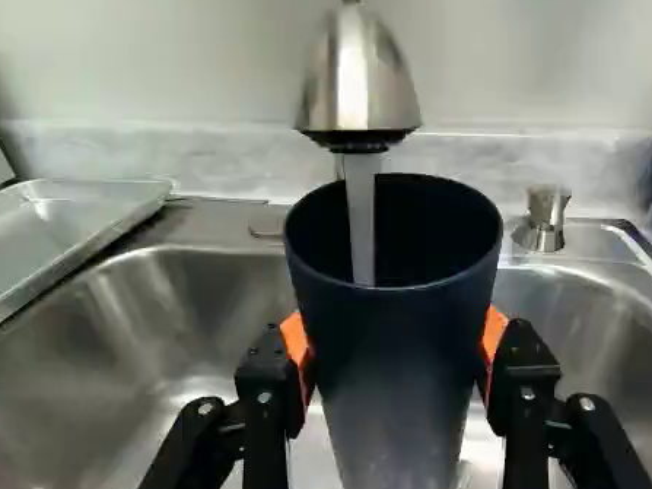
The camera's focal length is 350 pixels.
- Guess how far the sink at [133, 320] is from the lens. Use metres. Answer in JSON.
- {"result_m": 0.409}
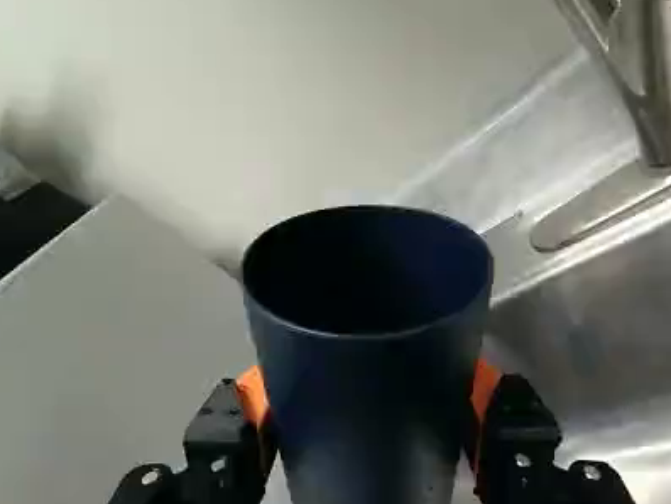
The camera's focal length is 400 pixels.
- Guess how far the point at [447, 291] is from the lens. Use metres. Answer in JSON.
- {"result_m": 0.131}
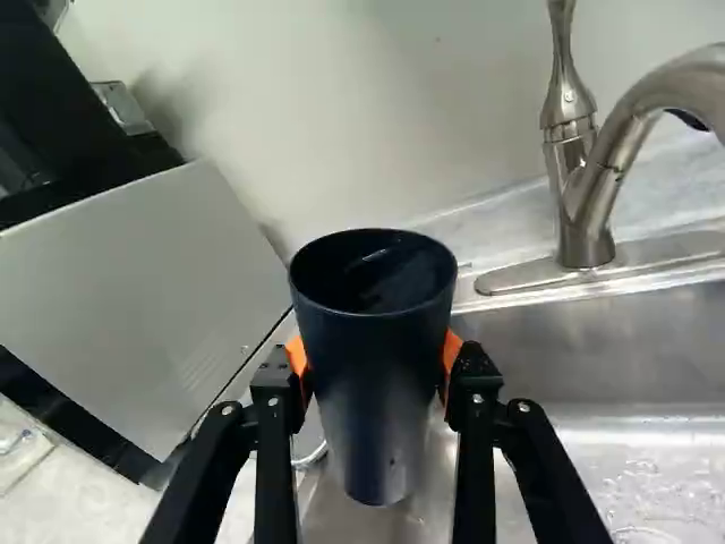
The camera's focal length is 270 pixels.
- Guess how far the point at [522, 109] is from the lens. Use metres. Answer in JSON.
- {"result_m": 0.337}
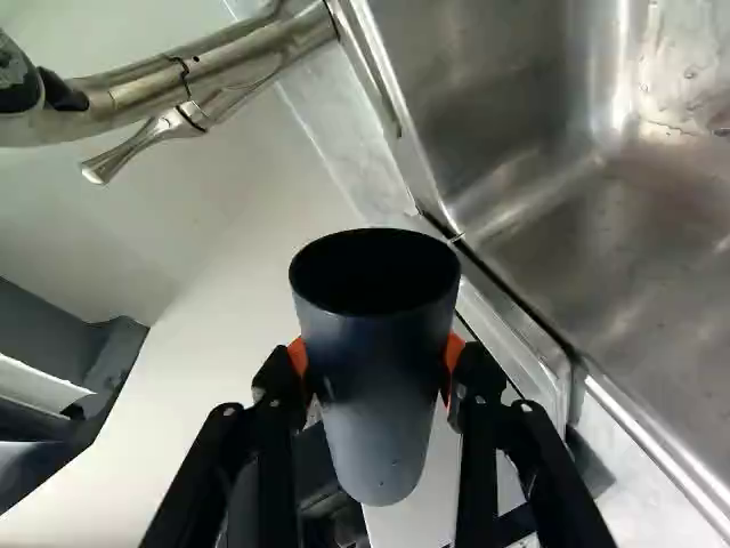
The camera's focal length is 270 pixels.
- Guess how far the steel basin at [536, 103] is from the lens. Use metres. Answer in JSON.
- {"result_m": 0.270}
